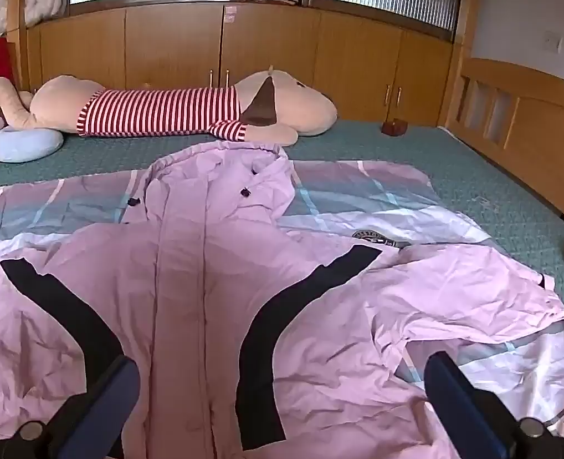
Query: Where along the depth axis is the green mattress @ x=510, y=208, counting from the camera?
Result: 903 millimeters
Query: Could you estimate how far the red-striped shirt is from the camera?
Result: 1034 millimeters
Query: How far do you reckon the light blue cushion @ x=22, y=142 is from the spot at pixel x=370, y=41?
Result: 1430 millimeters
